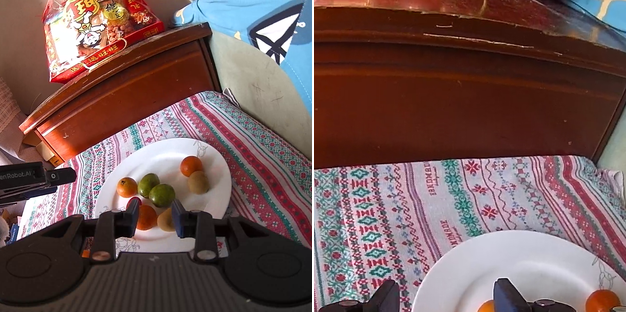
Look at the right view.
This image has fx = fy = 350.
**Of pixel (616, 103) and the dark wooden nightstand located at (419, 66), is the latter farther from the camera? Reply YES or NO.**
NO

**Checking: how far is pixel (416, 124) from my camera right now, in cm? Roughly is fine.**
About 33cm.

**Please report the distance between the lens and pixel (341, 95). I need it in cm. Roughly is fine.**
29cm, roughly.

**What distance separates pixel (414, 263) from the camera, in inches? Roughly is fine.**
The depth is 10in.

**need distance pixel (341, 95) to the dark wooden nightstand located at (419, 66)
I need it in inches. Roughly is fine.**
Approximately 3in.

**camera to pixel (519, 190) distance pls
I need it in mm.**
Estimated at 361mm.

